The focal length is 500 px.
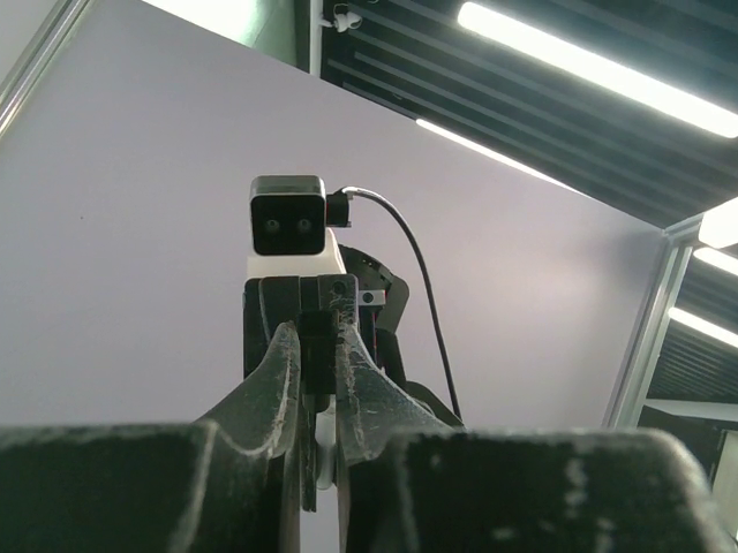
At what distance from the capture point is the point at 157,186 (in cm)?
73.9

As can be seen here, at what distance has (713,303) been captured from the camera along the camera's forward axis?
3525 millimetres

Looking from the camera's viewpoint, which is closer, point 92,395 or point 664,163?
point 92,395

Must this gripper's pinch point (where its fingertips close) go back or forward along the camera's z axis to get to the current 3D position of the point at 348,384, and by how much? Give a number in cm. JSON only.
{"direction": "back", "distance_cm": 5.0}

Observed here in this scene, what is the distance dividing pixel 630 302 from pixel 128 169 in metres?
0.807

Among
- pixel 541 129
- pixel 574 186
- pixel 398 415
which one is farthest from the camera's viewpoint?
pixel 574 186

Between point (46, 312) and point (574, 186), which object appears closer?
point (46, 312)

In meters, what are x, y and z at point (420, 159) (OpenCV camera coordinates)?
(0.080, -0.189, 0.810)

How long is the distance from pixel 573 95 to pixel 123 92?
2.012 meters

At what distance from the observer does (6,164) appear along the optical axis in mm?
712

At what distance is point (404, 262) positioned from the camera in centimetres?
76.6

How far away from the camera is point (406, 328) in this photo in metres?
0.742

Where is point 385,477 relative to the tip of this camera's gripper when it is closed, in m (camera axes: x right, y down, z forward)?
(0.016, -0.005, -0.115)

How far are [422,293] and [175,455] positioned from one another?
0.733m

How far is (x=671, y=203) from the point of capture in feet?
8.390

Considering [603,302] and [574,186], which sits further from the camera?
[574,186]

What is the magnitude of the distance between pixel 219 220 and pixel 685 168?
2320 millimetres

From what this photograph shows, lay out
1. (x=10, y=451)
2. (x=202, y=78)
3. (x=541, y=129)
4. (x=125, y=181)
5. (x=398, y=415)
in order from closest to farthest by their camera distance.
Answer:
(x=10, y=451) → (x=398, y=415) → (x=125, y=181) → (x=202, y=78) → (x=541, y=129)

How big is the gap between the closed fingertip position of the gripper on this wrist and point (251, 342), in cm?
12.0

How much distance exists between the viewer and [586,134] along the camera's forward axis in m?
2.394

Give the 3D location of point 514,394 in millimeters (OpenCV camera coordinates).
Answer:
(212, 174, 749)

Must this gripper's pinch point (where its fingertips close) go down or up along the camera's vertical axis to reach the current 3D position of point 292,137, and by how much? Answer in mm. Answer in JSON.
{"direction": "up", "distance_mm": 241}

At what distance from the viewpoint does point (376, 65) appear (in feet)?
8.457

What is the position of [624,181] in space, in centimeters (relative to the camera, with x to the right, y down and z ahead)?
(125.8, -47.2, 256.3)

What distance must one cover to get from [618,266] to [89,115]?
0.872 meters

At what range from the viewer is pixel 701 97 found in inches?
75.65

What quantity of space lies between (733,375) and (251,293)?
501.8 cm
